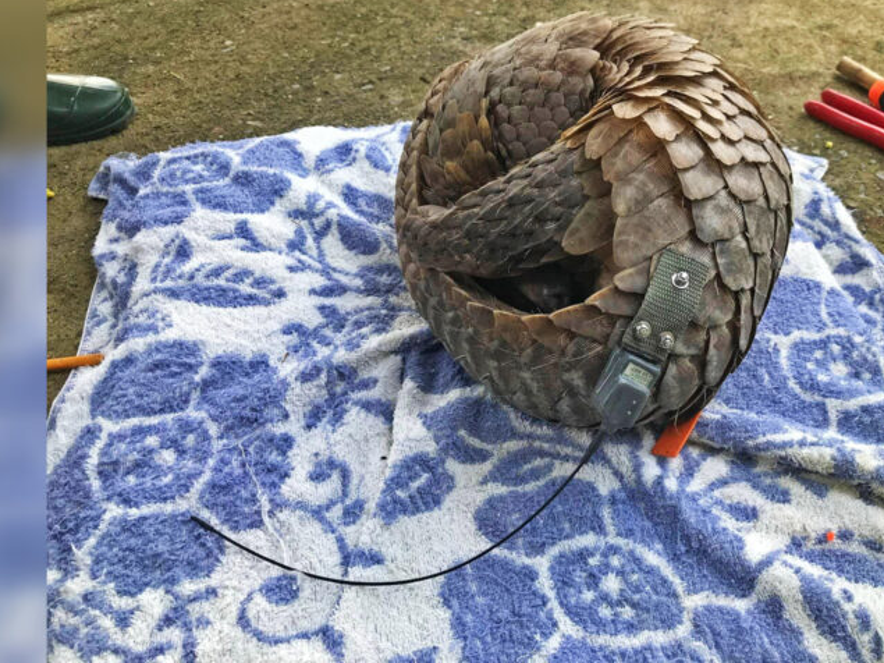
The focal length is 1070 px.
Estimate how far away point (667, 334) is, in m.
0.72
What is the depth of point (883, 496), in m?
0.80
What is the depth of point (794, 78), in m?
1.21
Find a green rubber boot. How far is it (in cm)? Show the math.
Position in the image: (85, 107)
Edge pixels: (48, 112), (134, 106)
Size in pixels = √((134 − 48)² + (112 − 106)²) = 86 px
Physical size ≈ 8.8 cm
Depth = focal length × physical size / size in pixels = 1070 × 8.8 / 86 = 109.5 cm
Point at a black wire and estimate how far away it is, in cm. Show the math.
Position in the image: (428, 575)
Edge pixels: (208, 531), (595, 453)
Size in pixels = √((595 − 208)² + (531 − 453)²) = 395 px
Physical size ≈ 28.0 cm
Depth = focal length × physical size / size in pixels = 1070 × 28.0 / 395 = 75.8 cm
